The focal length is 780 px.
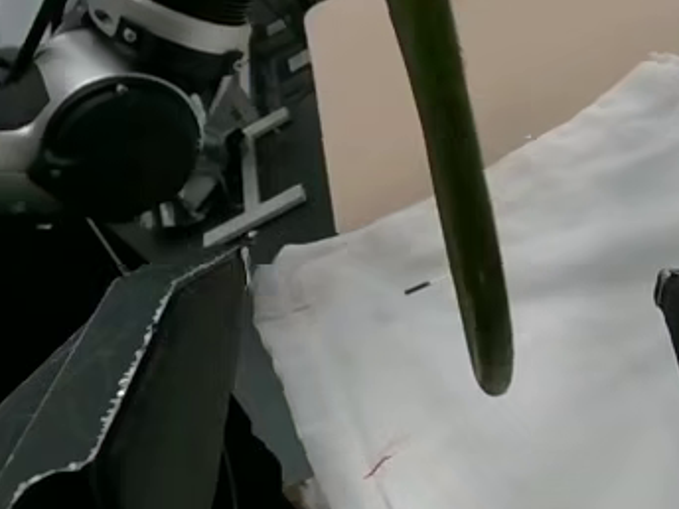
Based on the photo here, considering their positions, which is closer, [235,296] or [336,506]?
[235,296]

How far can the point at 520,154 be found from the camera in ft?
1.232

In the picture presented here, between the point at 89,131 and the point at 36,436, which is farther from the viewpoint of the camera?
the point at 89,131

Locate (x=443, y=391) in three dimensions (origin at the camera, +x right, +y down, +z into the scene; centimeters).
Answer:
(4.0, 5.2, 29.9)

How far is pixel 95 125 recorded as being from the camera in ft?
1.068

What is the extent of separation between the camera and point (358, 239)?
0.384 m

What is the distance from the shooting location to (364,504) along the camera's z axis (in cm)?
28.0

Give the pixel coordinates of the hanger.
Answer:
[425,58]

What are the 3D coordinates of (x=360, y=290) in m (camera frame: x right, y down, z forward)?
(0.010, 0.016, 0.357)

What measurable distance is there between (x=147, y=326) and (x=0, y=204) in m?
0.292

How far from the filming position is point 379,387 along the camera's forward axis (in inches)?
12.37

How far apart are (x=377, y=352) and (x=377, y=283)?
0.132ft

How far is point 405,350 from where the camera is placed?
0.323m

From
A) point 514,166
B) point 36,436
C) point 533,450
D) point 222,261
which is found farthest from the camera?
point 514,166

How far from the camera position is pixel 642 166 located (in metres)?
0.329

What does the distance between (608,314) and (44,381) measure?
9.97 inches

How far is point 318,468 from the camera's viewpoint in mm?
298

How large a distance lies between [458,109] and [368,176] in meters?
0.343
